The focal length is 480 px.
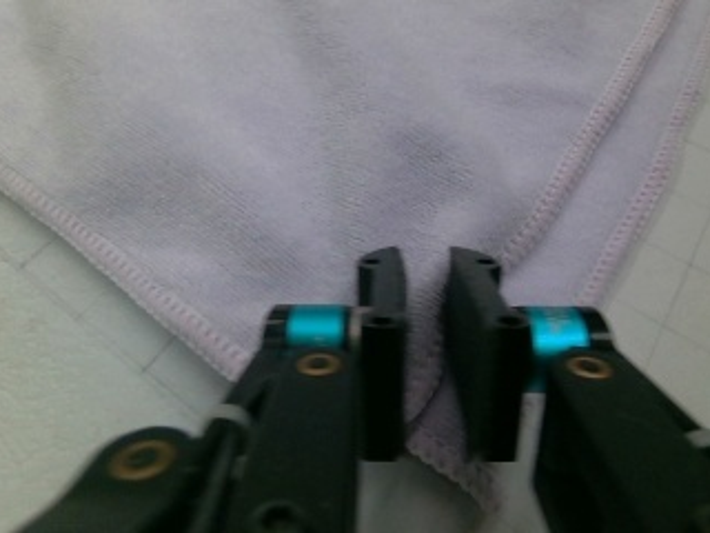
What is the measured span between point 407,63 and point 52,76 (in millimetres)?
118

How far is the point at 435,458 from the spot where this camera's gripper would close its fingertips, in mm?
35

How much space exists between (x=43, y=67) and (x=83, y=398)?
0.12 m

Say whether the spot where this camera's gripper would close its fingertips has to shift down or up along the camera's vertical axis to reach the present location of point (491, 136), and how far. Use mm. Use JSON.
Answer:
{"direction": "up", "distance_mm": 46}

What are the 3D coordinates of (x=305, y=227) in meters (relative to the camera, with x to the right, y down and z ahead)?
(-0.012, -0.009, 0.118)

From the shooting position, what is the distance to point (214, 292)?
12.3 centimetres

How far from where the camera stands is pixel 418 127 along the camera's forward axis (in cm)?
14.0

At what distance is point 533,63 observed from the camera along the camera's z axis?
0.15 metres

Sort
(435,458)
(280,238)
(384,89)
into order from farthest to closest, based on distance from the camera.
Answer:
(384,89)
(280,238)
(435,458)

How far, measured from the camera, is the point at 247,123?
0.15 metres

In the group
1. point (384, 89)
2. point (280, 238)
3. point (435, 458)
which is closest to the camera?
point (435, 458)

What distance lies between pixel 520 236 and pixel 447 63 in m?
0.07

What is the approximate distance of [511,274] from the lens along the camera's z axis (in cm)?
10.8

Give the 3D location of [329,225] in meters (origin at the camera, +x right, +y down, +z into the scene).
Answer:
(-0.006, -0.010, 0.114)

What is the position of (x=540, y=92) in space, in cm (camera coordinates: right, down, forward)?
(5.8, -5.5, 14.8)

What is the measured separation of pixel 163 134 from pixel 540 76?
0.12m

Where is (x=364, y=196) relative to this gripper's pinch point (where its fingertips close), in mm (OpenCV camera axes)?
(-12, -25, 5)

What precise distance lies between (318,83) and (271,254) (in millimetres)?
62

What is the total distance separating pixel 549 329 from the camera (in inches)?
3.04

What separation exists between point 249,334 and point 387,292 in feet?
0.11

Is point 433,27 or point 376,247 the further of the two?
point 433,27

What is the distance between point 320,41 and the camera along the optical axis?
0.522ft

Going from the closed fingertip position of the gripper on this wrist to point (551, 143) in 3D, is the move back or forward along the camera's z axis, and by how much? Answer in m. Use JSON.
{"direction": "forward", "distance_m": 0.026}

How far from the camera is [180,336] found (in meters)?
0.12

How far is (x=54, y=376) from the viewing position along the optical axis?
0.12 m

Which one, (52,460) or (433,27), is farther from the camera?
(433,27)

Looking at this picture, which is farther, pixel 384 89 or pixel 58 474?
pixel 384 89
